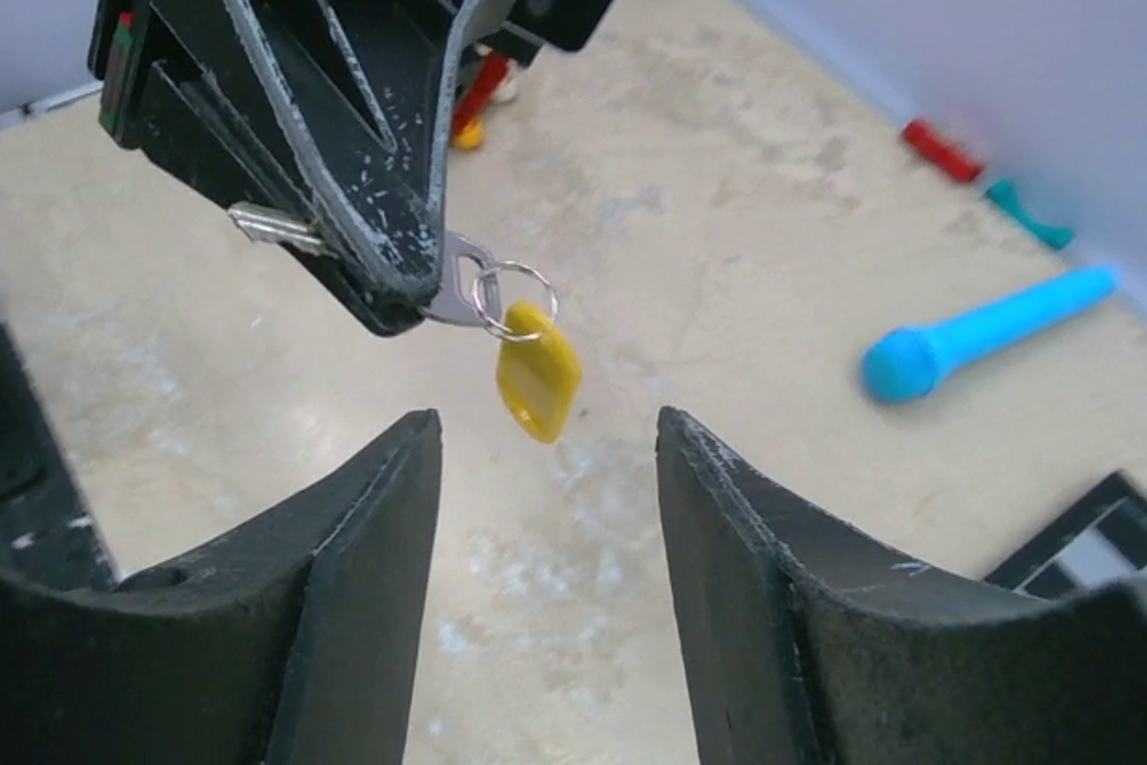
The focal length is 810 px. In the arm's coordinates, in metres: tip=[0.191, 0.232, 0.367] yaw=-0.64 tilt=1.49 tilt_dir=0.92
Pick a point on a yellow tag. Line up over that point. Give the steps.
Yellow tag: pixel (538, 375)
Going straight down, the gripper lands: below the image
Error right in the image ≈ -0.001 m
Error up in the image ≈ 0.024 m
Image right, in the arm's axes = (cos(yaw), sin(yaw)) = (cos(-0.64), sin(-0.64)) = (0.802, -0.597)
Image up, in the arm's axes = (-sin(yaw), cos(yaw)) = (0.597, 0.802)
Move = error right × image right + error up × image up = -0.001 × (0.802, -0.597) + 0.024 × (0.597, 0.802) = (0.014, 0.020) m
New position = tip + move = (0.191, 0.232) + (0.014, 0.020) = (0.205, 0.252) m
Length of the move = √(0.014² + 0.020²) = 0.024 m
Lined up already (within 0.02 m)? 0.024 ≥ 0.02, so no
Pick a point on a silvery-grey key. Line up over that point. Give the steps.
Silvery-grey key: pixel (456, 286)
Going straight down, the gripper lands: below the image
Error right in the image ≈ -0.018 m
Error up in the image ≈ 0.034 m
Image right, in the arm's axes = (cos(yaw), sin(yaw)) = (cos(-0.64), sin(-0.64)) = (0.802, -0.597)
Image up, in the arm's axes = (-sin(yaw), cos(yaw)) = (0.597, 0.802)
Move = error right × image right + error up × image up = -0.018 × (0.802, -0.597) + 0.034 × (0.597, 0.802) = (0.006, 0.038) m
New position = tip + move = (0.191, 0.232) + (0.006, 0.038) = (0.197, 0.270) m
Length of the move = √(0.006² + 0.038²) = 0.038 m
Lined up already (within 0.02 m)? 0.038 ≥ 0.02, so no
